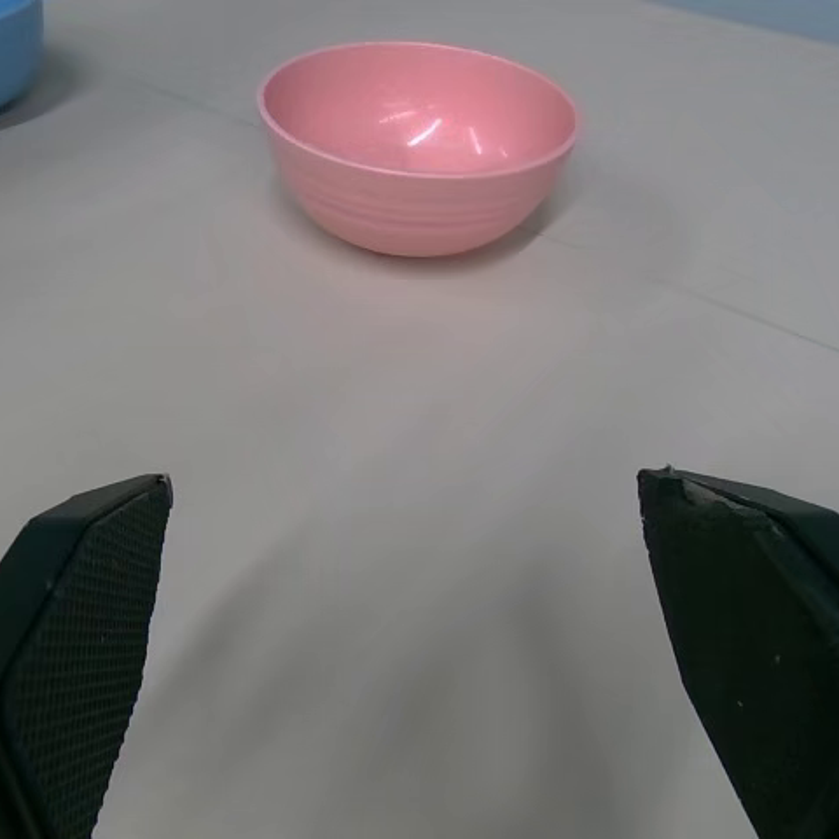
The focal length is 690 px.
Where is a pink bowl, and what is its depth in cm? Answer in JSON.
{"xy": [416, 142], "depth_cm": 33.4}
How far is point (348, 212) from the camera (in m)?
0.267
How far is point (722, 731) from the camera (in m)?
0.077
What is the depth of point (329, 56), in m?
0.319
